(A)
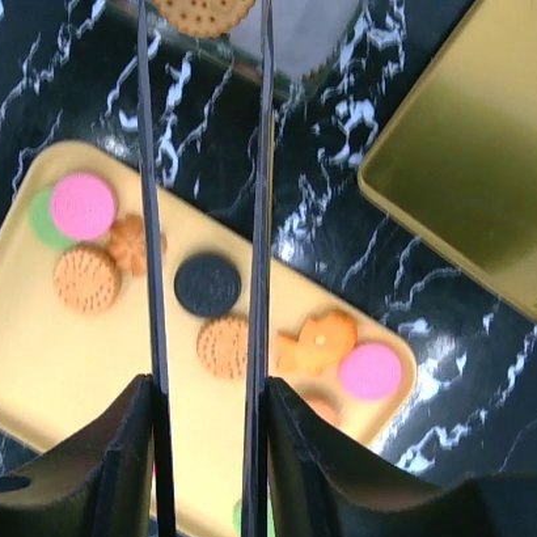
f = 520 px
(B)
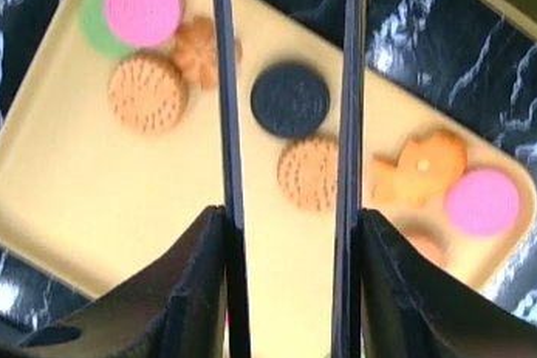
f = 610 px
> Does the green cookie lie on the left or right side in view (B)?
left
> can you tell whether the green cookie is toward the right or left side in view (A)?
left
